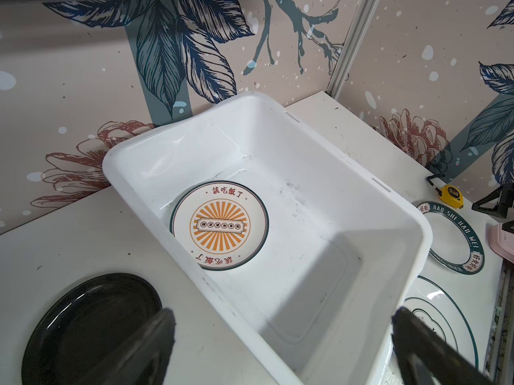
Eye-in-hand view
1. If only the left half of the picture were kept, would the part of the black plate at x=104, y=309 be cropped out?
no
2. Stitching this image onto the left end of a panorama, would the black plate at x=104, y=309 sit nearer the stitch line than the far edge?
no
